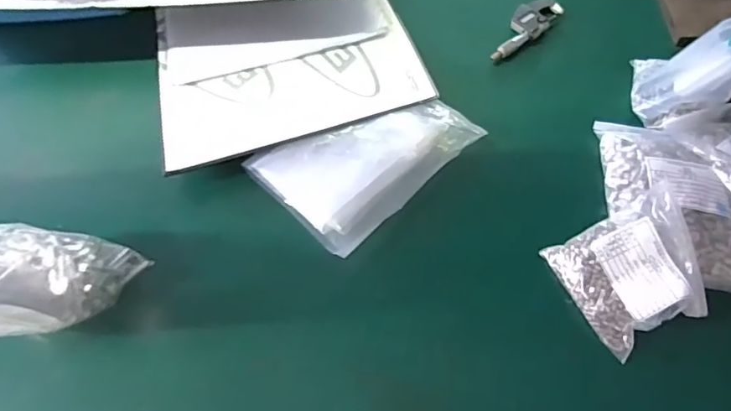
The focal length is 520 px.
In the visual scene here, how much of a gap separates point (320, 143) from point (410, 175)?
0.12m

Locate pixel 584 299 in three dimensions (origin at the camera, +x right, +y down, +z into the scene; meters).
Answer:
(0.243, 0.105, 0.549)

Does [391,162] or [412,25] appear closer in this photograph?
[391,162]

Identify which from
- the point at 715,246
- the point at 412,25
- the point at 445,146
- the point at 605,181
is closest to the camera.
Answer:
the point at 715,246

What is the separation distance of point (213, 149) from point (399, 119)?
23.0cm

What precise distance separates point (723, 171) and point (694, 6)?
0.35 m

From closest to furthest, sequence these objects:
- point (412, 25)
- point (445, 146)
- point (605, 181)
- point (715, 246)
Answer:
point (715, 246) → point (605, 181) → point (445, 146) → point (412, 25)

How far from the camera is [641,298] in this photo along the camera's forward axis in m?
0.51

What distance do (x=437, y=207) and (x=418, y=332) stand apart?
0.14 metres

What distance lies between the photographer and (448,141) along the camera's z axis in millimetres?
677

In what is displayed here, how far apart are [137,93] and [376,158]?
0.40 m

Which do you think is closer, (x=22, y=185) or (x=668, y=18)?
(x=668, y=18)

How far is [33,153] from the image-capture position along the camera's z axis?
819mm

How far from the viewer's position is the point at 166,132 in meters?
0.70

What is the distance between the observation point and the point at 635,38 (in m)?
0.73

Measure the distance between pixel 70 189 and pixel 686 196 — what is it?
0.82 m

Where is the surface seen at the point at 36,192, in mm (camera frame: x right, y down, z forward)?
(-442, -24, 812)

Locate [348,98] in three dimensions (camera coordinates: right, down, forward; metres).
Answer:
(-0.020, -0.143, 0.693)

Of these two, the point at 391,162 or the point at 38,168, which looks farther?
the point at 38,168

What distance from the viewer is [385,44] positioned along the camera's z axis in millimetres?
733

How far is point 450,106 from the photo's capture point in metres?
0.69

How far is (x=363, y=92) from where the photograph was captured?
692mm

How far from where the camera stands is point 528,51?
737 millimetres
